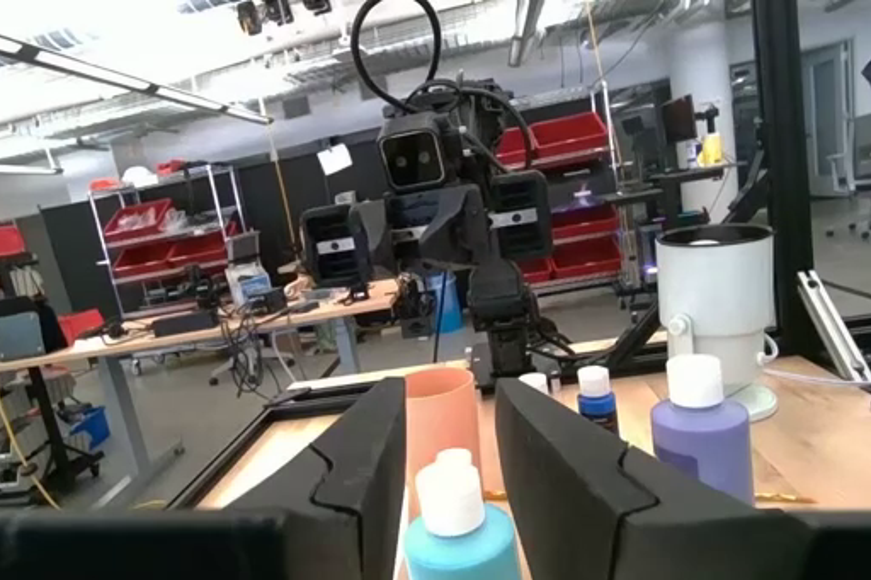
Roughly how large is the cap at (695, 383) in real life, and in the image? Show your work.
True size ≈ 2.9 cm
Edge pixels: (695, 354), (695, 407)
Size in pixels = 407 − 354 = 53 px
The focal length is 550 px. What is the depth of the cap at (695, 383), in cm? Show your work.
Distance from the camera = focal length × true size ÷ size in pixels = 550 × 2.9 ÷ 53 = 30.1 cm
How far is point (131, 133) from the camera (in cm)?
515.5
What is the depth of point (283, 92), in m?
5.084
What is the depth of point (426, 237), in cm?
34.5
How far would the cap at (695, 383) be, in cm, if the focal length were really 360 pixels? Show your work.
Distance from the camera = focal length × true size ÷ size in pixels = 360 × 2.9 ÷ 53 = 19.7 cm
